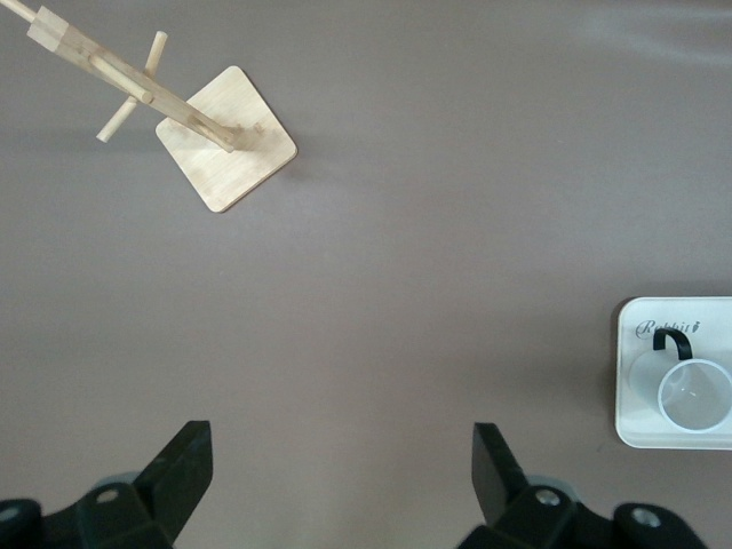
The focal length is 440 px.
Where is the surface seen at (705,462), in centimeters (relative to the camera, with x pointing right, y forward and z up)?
(49.1, 64.4, -26.8)

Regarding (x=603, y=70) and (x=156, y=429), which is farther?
(x=156, y=429)

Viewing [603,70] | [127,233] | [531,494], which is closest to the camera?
[531,494]

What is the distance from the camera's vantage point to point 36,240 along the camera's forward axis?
27.54 inches

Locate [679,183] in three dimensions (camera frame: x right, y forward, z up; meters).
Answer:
(0.439, 0.622, 0.136)

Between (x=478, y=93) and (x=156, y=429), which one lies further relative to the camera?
(x=156, y=429)

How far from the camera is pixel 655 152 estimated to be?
2.039 feet

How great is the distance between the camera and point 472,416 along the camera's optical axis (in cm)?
66.5

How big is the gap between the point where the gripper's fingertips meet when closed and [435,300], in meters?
0.507

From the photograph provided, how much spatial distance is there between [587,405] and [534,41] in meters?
0.532

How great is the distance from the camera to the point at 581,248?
63.8cm

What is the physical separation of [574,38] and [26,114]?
832mm

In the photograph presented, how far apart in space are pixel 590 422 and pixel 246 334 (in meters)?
0.534

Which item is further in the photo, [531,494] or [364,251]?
[364,251]

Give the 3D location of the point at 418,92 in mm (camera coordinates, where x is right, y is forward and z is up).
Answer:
(70, 641, 272)

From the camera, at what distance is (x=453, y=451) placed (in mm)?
671

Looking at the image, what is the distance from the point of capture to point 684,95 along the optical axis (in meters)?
0.614

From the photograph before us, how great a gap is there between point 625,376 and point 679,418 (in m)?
0.081

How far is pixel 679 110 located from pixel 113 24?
33.05 inches

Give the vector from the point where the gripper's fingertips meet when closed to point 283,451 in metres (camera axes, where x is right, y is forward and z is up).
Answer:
(-0.125, 0.527, -0.206)

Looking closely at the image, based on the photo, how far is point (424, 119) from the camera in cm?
64.3

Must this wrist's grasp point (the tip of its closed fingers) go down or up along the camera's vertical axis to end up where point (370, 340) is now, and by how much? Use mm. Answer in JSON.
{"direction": "down", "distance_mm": 29}

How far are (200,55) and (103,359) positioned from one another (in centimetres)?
49.8

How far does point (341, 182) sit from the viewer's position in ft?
2.160

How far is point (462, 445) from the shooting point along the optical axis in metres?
0.669

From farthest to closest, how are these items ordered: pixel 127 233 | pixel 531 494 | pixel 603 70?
pixel 127 233 > pixel 603 70 > pixel 531 494

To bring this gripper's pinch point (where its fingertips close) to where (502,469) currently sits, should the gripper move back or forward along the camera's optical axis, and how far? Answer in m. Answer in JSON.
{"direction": "back", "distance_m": 0.044}
